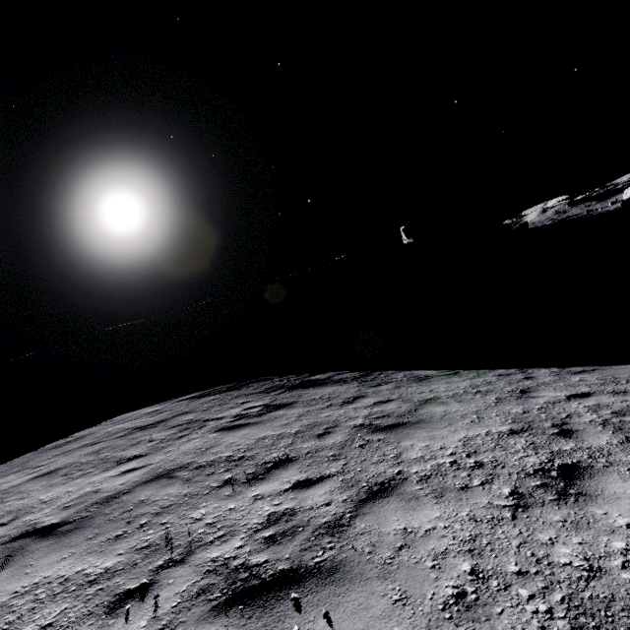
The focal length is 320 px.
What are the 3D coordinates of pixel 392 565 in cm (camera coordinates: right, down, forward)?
(68, 221, 278)

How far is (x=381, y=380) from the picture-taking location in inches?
436

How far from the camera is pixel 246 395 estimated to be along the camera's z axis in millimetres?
12414

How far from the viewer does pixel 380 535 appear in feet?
10.5

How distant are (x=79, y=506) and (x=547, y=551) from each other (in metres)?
6.50

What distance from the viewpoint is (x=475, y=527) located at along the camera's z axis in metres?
3.08

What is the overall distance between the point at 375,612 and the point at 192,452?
5.57 metres

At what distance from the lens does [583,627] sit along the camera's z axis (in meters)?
1.99

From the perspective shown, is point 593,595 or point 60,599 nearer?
point 593,595

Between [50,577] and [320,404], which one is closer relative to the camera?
[50,577]

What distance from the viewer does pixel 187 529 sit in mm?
4020

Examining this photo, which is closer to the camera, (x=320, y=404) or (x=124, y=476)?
(x=124, y=476)

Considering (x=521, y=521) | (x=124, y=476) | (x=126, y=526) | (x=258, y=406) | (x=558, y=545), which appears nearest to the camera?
(x=558, y=545)

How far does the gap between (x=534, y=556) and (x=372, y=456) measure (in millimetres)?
2823

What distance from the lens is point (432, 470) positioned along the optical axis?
4.41 meters

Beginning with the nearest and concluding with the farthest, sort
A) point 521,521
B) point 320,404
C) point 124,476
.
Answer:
point 521,521 < point 124,476 < point 320,404

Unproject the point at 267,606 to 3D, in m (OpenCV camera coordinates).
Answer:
(-0.39, 2.39, 2.58)

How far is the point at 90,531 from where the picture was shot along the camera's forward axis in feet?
14.5

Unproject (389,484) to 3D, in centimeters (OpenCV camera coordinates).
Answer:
(99, 227, 421)

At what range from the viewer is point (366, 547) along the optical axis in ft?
10.1

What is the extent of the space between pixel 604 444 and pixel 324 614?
4406 millimetres

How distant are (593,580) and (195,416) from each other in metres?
10.2

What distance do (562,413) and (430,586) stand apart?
483 cm
